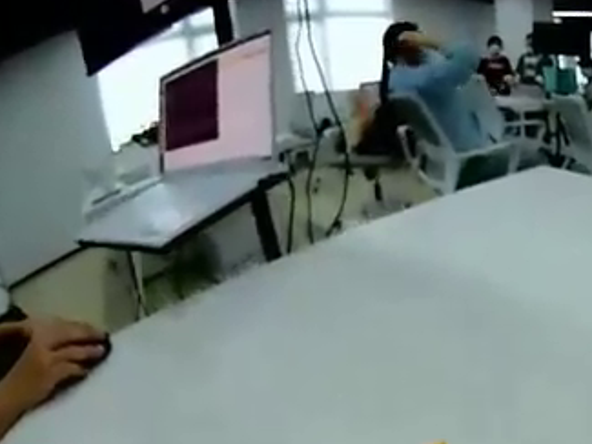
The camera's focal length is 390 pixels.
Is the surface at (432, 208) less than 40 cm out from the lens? No
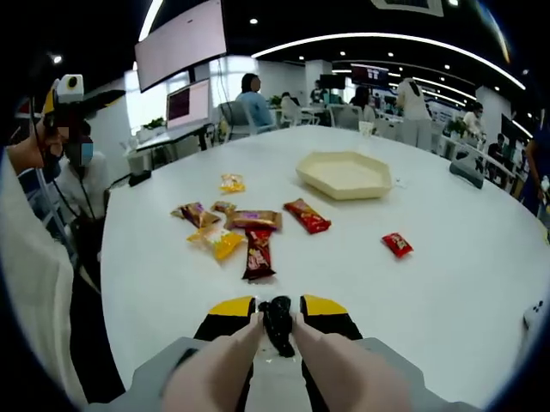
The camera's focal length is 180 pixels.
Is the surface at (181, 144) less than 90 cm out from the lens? No
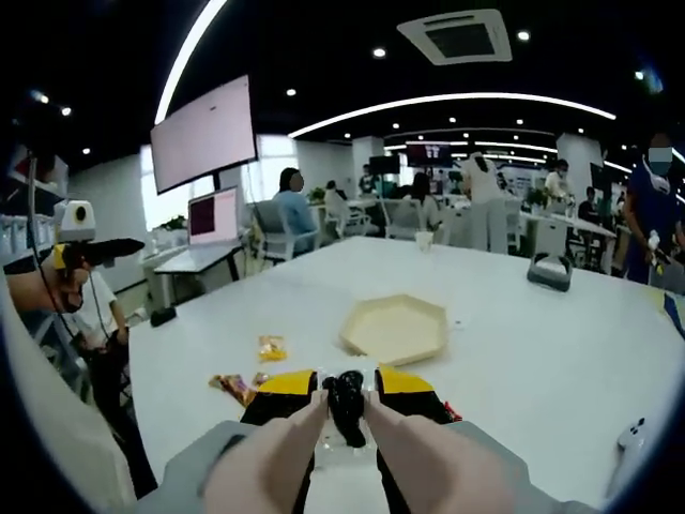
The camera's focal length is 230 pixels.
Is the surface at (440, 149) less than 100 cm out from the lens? No
